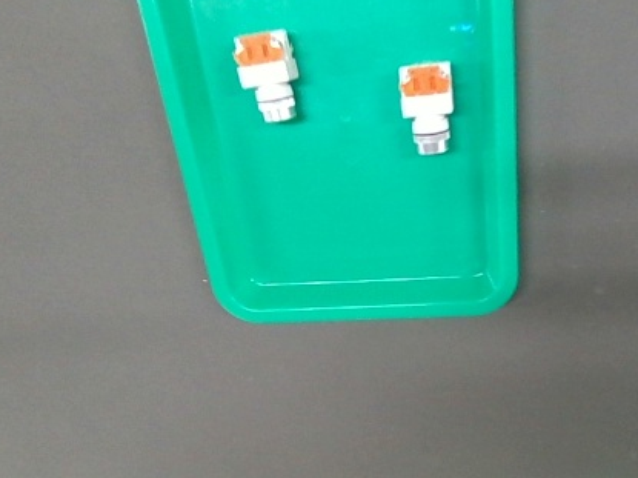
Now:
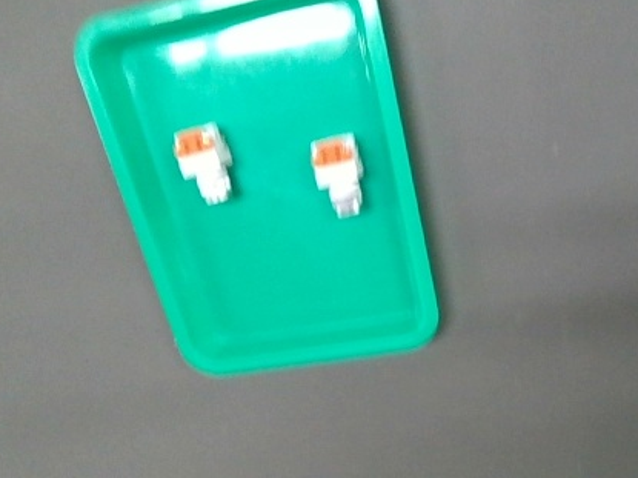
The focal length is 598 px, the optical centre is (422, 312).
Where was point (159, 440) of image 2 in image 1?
[174, 385]
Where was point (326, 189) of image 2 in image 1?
[410, 121]
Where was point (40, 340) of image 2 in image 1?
[47, 262]
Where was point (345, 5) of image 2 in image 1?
out of view
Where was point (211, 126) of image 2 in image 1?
[281, 34]
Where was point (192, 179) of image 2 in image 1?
[251, 92]
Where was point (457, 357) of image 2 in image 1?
[523, 326]
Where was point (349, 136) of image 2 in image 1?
[447, 64]
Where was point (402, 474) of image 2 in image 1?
[441, 444]
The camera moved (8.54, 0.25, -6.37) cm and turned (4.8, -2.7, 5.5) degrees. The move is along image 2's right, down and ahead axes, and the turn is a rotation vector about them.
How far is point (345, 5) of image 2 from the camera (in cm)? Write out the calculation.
Same point in image 1: out of view, so can't triangulate
Depth ≈ 48.7 cm
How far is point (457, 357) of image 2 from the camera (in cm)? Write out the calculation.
Same point in image 1: (523, 326)
Lens distortion: small
Without the rotation = (523, 326) rotated by (-4.8, 2.7, -5.5) degrees = (556, 365)
Parallax in x = 556 - 457 = 99 px
Pixels from centre = 556 - 422 = 134 px
Depth = (focal length · move right - pixels from centre · move ahead) / parallax = (598 · 8.54 - 134 · (-6.37)) / 99 = (5106.92 - (-853.58)) / 99 = 5960.5 / 99 = 60.2 cm
